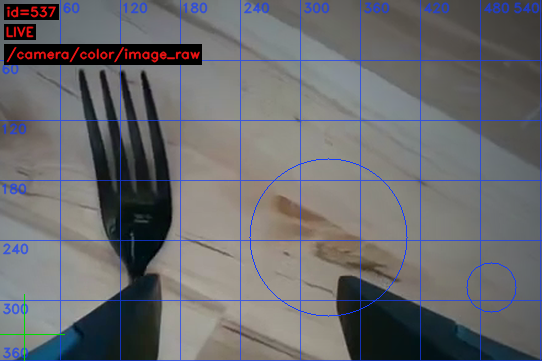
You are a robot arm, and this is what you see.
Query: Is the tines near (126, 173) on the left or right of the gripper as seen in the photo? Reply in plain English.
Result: The tines near (126, 173) is positioned to the gripper's left.
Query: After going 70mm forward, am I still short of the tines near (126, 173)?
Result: Nope
